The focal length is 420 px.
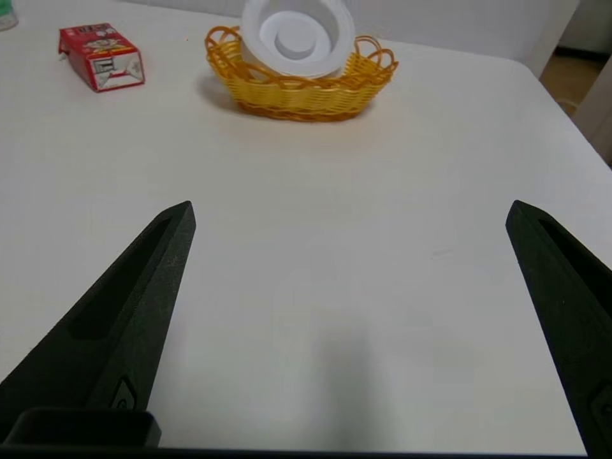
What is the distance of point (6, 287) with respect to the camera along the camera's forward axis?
0.241 m

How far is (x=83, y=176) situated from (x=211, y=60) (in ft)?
0.497

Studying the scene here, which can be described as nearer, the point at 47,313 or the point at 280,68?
the point at 47,313

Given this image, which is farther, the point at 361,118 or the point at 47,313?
the point at 361,118

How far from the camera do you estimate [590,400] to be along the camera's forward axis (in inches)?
3.08

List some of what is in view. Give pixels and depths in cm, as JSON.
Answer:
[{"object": "basket", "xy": [300, 95], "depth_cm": 37.4}, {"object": "disc", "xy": [298, 36], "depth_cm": 38.5}]

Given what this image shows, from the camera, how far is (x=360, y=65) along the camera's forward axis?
1.386 ft

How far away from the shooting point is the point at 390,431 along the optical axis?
20.6 cm

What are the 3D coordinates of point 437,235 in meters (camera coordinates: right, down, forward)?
(0.100, 0.005, 0.313)

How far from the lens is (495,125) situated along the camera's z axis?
0.444 metres

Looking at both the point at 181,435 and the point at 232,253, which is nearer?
the point at 181,435

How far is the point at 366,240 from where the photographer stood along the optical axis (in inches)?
11.85

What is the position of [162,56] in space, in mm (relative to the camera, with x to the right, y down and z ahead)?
(-160, -194, 466)

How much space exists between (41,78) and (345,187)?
0.315 m

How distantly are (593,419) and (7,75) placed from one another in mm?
506

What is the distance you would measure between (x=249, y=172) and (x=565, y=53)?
3.499 meters

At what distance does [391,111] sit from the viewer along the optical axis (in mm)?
437

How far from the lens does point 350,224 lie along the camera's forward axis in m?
0.310
